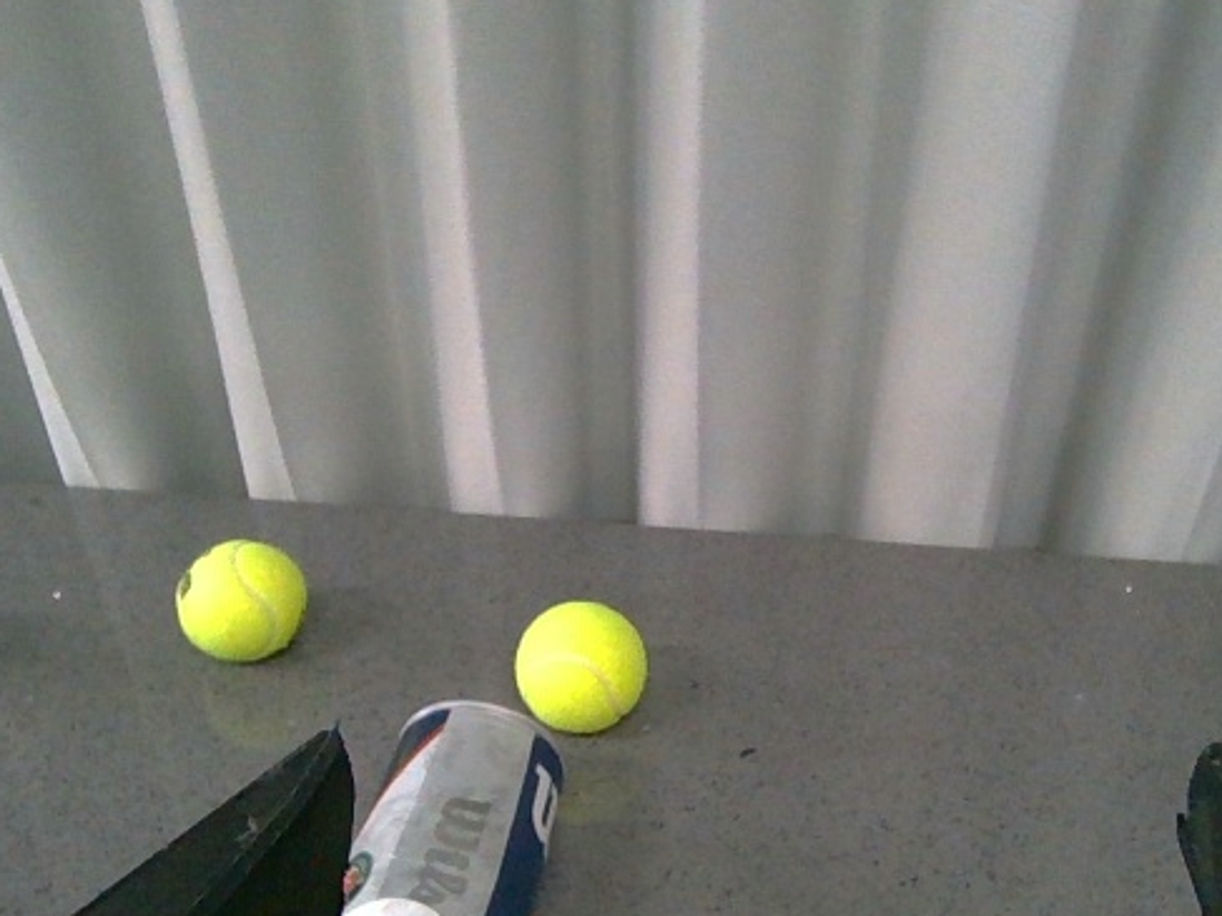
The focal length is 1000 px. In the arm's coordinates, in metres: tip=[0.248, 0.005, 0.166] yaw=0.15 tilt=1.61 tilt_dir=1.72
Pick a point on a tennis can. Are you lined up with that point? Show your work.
Tennis can: pixel (440, 912)
Where the gripper would land if it went straight down: below the image
Offset right in the image: about -0.091 m
Offset up in the image: about 0.166 m
Image right, in the arm's axes = (cos(yaw), sin(yaw)) = (cos(0.15), sin(0.15)) = (0.989, 0.149)
Image up, in the arm's axes = (-sin(yaw), cos(yaw)) = (-0.149, 0.989)
Move = offset right * image right + offset up * image up = -0.091 * (0.989, 0.149) + 0.166 * (-0.149, 0.989) = (-0.115, 0.151) m
Target = tip + move = (0.248, 0.005) + (-0.115, 0.151) = (0.133, 0.156) m
Distance to move = sqrt((-0.115)^2 + 0.151^2) = 0.190 m
Lined up (within 0.02 m)? 0.190 >= 0.02, so no
